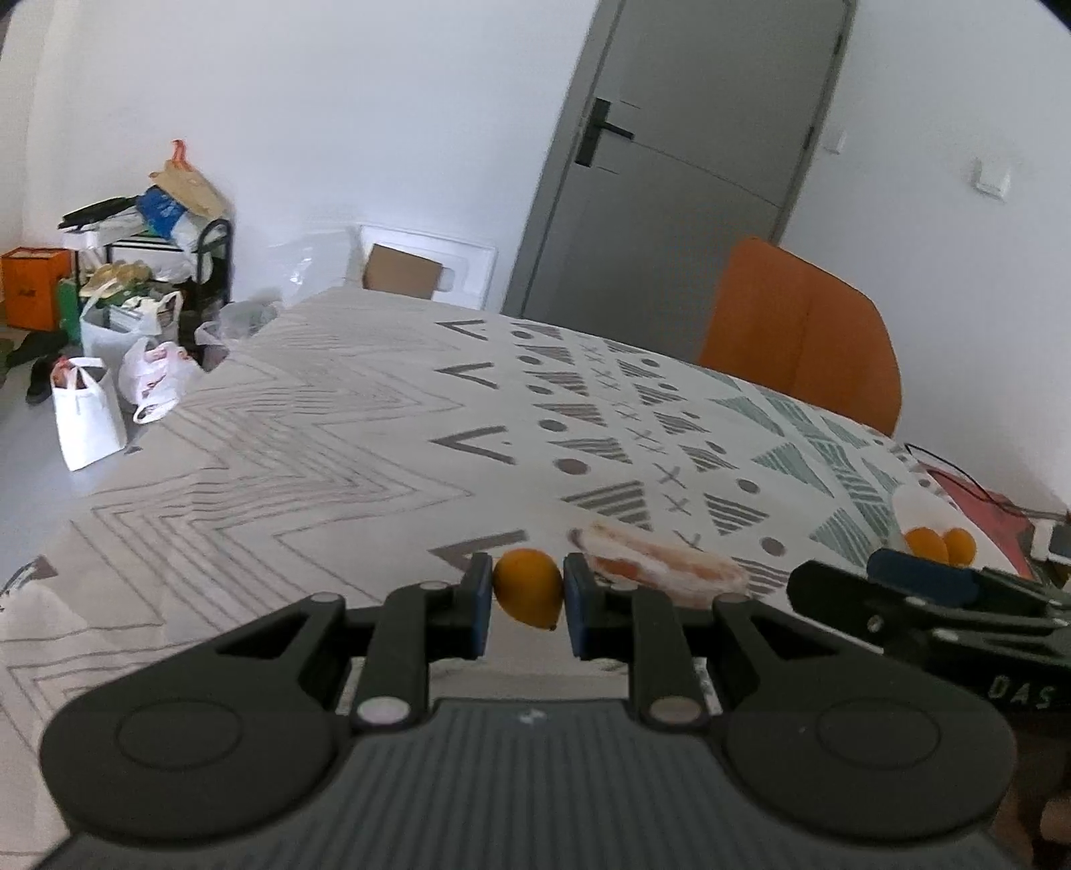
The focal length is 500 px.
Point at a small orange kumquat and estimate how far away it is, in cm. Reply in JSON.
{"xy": [527, 587], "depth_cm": 13.5}
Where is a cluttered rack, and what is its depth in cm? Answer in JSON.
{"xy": [143, 241], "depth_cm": 117.0}
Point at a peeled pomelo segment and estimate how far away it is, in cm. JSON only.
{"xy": [660, 566], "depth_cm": 20.7}
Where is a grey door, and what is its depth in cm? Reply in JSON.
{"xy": [677, 161], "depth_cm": 139.5}
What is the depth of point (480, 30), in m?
1.121
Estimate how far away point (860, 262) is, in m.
1.158
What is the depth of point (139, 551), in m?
0.146
